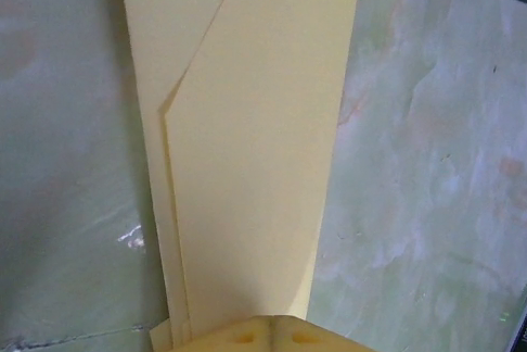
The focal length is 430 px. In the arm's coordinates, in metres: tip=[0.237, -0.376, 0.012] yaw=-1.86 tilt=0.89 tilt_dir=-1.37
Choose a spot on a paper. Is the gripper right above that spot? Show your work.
Paper: at (241, 37)
Spot straight below the gripper: (271, 312)
Gap right in the picture ≈ -0.012 m
Gap up in the picture ≈ 0.057 m
Picture right, in the arm's axes = (cos(yaw), sin(yaw)) = (cos(-1.86), sin(-1.86)) = (-0.285, -0.958)
Picture up, in the arm's axes = (-sin(yaw), cos(yaw)) = (0.958, -0.285)
Move = gap right × picture right + gap up × picture up = -0.012 × (-0.285, -0.958) + 0.057 × (0.958, -0.285) = (0.058, -0.005) m
New position = tip + move = (0.237, -0.376) + (0.058, -0.005) = (0.295, -0.381) m
Length of the move = √(0.058² + (-0.005)²) = 0.058 m
Lined up (within 0.02 m)? 0.058 ≥ 0.02, so no
